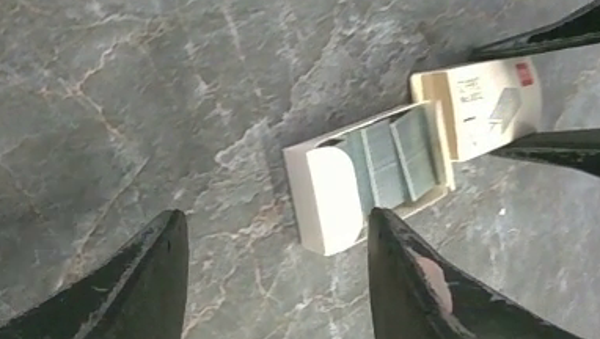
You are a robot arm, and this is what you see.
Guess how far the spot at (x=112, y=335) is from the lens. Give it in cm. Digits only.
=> 8.3
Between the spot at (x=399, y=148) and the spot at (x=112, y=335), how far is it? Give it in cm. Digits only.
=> 13.6
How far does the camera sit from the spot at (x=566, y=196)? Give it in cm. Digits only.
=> 30.9
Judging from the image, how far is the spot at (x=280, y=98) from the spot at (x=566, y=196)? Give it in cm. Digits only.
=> 17.5
